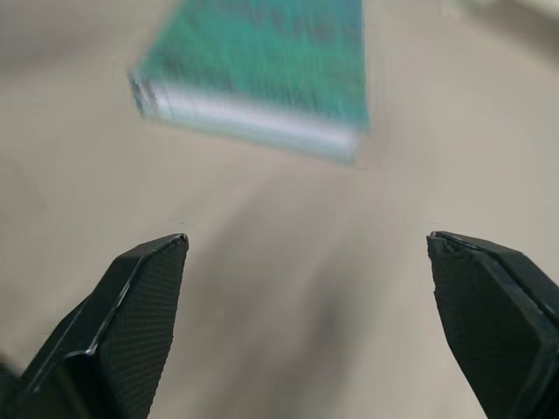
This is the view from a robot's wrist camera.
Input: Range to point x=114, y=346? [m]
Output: 0.061 m
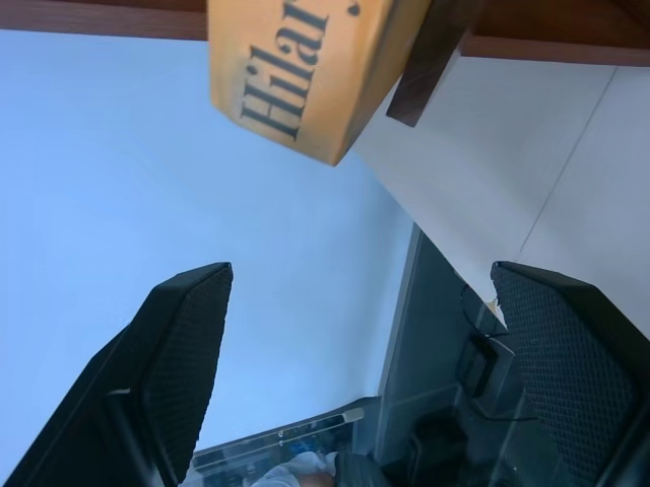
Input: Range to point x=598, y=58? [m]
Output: 0.190 m
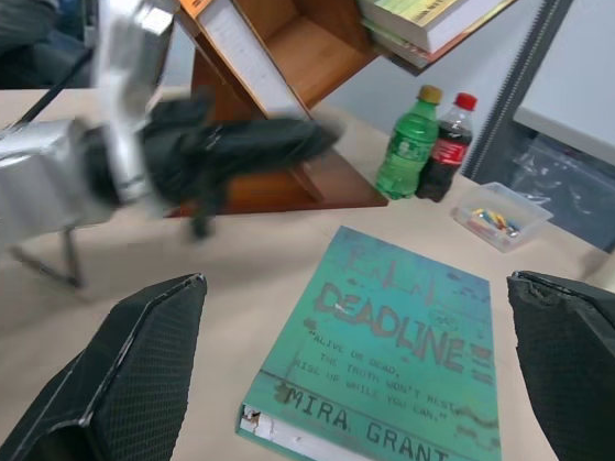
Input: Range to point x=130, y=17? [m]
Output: 0.222 m
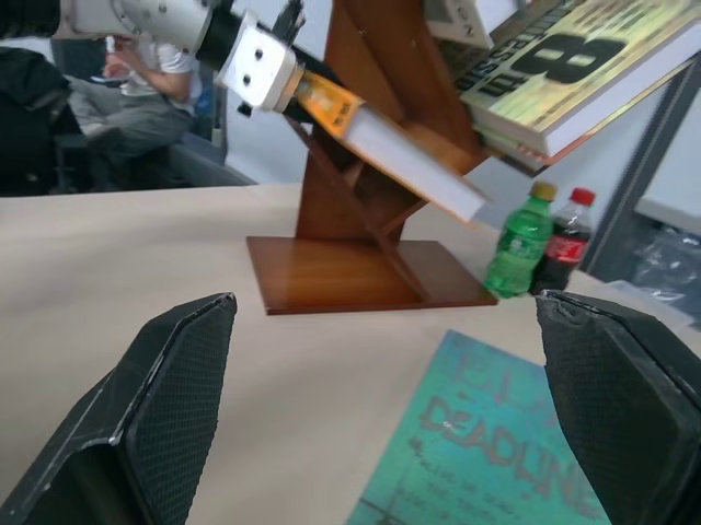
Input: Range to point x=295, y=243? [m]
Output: 0.566 m
